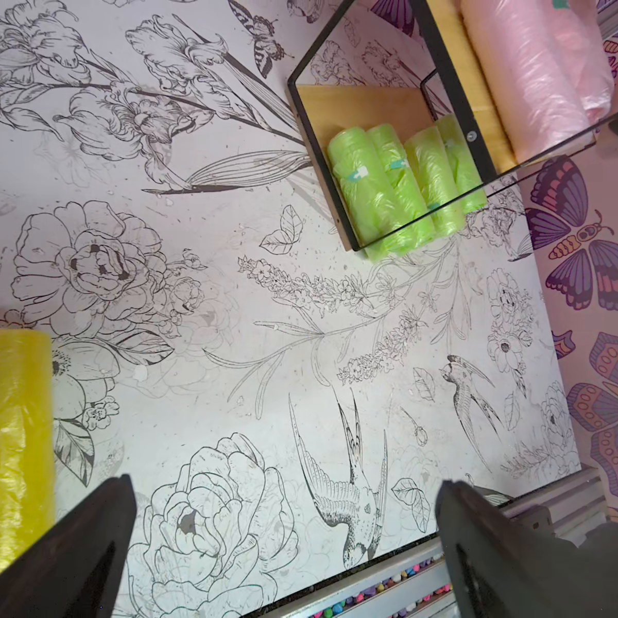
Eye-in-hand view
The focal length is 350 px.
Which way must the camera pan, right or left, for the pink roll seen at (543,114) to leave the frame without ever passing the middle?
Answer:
left
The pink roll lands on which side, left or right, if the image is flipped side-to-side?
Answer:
left
